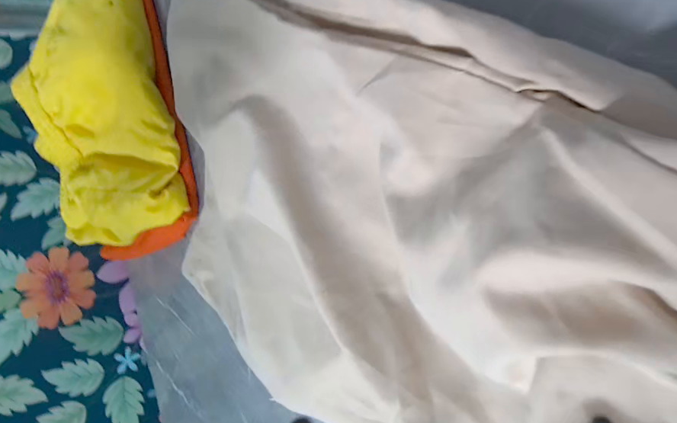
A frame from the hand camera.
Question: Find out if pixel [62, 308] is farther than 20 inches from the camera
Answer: yes

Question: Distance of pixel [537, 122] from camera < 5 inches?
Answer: no

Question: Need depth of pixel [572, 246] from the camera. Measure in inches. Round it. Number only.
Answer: 6

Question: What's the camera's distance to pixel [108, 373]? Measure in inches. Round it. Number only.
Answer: 34

